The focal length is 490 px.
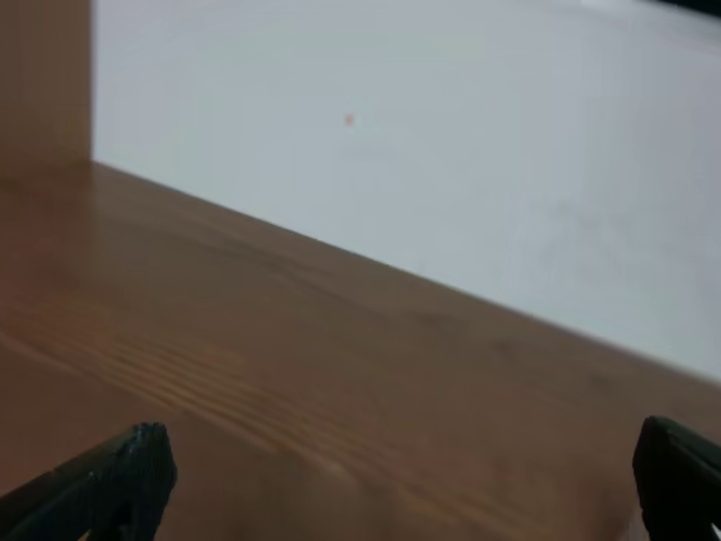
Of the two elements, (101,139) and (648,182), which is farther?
(101,139)

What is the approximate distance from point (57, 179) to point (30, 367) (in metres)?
0.37

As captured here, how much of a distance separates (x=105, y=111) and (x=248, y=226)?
0.26m

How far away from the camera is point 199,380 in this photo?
0.39 meters

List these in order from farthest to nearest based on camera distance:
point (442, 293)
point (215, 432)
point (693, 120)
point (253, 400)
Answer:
1. point (442, 293)
2. point (693, 120)
3. point (253, 400)
4. point (215, 432)

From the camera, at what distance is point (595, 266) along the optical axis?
22.59 inches

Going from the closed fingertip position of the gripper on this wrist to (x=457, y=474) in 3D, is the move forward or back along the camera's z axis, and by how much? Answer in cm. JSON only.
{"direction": "forward", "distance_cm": 27.2}

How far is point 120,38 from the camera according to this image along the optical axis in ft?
2.13

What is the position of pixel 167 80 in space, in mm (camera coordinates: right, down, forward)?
(-251, -248, 653)

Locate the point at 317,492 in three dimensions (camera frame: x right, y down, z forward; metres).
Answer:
(-0.028, 0.148, 0.328)

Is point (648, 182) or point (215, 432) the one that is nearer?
point (215, 432)

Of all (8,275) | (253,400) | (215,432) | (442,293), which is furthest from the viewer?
(442,293)

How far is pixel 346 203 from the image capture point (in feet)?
2.11

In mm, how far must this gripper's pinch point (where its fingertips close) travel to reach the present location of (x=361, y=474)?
276

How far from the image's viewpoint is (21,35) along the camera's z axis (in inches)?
22.72

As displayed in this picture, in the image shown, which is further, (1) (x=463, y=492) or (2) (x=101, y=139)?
(2) (x=101, y=139)

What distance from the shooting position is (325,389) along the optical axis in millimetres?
418

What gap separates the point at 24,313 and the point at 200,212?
281 mm

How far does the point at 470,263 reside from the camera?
622 mm

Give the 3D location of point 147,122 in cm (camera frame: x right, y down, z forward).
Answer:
(-29.0, -20.3, 68.6)

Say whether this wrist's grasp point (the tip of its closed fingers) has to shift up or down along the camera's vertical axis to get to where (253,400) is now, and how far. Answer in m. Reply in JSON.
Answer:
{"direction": "down", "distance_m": 0.068}

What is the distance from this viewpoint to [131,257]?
529mm

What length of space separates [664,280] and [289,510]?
0.50 meters

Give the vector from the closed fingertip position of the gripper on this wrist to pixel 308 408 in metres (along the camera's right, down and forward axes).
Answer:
(-0.047, 0.076, 0.301)

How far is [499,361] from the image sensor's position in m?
0.52

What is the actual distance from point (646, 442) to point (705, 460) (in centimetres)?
1.2

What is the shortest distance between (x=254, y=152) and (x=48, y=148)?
268 millimetres
